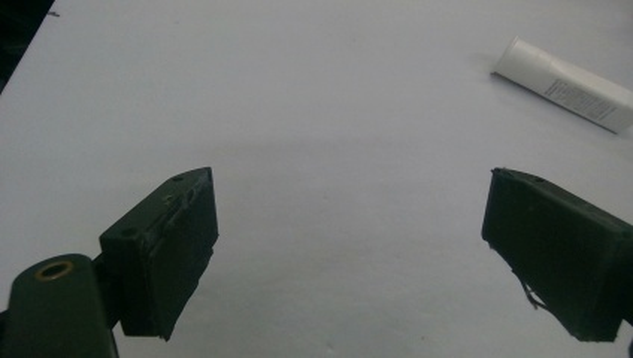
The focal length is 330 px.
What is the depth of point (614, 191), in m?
0.18
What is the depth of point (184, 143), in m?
0.16
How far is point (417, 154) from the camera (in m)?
0.18
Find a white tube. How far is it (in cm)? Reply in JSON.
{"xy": [568, 85], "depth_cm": 20.6}
